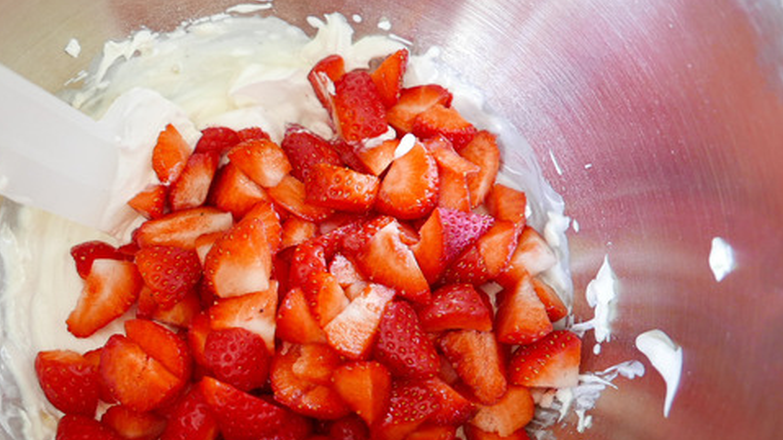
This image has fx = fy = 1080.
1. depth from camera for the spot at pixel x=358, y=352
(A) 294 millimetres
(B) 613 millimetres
A
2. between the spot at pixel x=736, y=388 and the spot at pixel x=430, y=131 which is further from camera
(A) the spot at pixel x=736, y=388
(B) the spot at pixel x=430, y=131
B
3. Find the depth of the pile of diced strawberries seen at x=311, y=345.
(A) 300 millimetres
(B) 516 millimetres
A
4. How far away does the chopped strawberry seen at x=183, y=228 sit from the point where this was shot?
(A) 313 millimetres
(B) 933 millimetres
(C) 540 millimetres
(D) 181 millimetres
A
